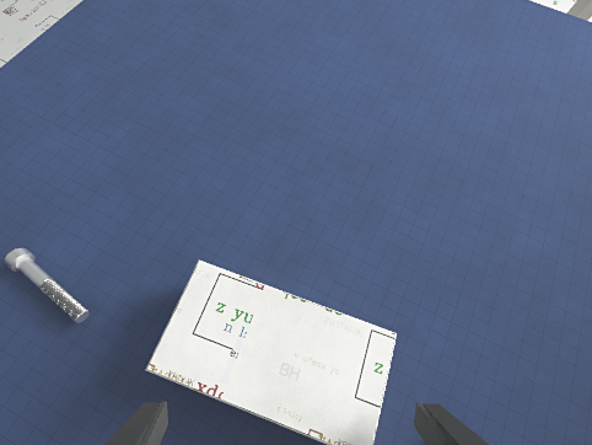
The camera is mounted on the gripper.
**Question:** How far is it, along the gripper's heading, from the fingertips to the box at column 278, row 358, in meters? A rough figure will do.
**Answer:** approximately 0.02m

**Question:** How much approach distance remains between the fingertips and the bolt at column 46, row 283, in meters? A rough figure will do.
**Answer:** approximately 0.06m

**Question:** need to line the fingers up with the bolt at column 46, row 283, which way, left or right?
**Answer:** left

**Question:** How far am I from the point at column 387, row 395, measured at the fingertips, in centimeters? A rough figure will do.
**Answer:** approximately 7cm

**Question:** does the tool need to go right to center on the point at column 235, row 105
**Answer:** no

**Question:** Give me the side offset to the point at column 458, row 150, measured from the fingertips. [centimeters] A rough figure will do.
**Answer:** 13cm right

